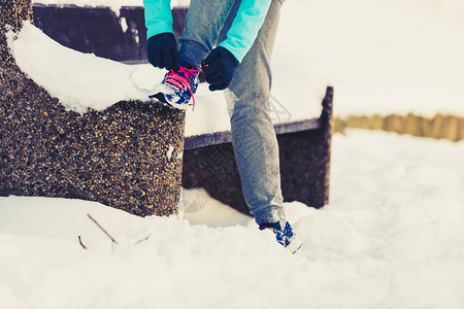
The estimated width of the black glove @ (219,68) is 0.11 m.
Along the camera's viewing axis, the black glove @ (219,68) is 2.09 m out.
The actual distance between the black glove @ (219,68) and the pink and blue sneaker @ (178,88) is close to 0.14 m.
